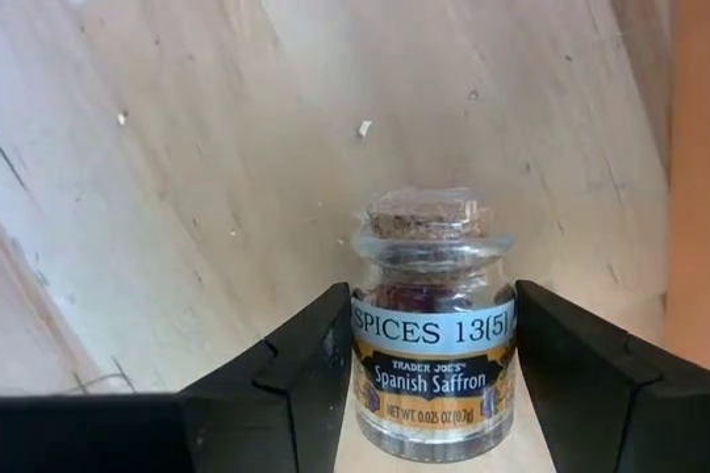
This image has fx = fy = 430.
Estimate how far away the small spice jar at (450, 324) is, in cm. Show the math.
True size ≈ 3.4 cm
Opposite edges: (354, 327), (514, 323)
Size in the image = sqrt((514 - 354)^2 + (327 - 323)^2) = 160 px
Distance = focal length * true size / size in the image = 430 * 3.4 / 160 = 9.1 cm
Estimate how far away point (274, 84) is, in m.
0.093
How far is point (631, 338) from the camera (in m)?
0.074
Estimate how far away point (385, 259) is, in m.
0.088
